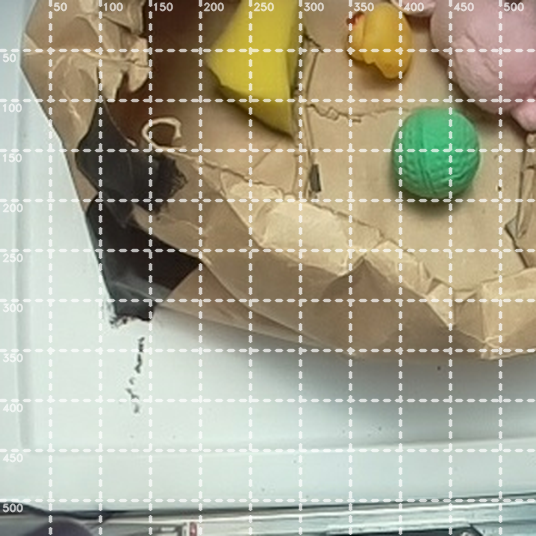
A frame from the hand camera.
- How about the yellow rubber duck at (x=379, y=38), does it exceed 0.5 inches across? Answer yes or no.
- yes
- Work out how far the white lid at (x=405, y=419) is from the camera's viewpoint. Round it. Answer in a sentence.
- The depth of the white lid at (x=405, y=419) is 11 inches.
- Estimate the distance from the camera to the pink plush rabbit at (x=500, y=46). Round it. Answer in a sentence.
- In camera coordinates, the pink plush rabbit at (x=500, y=46) has a depth of 10 inches.
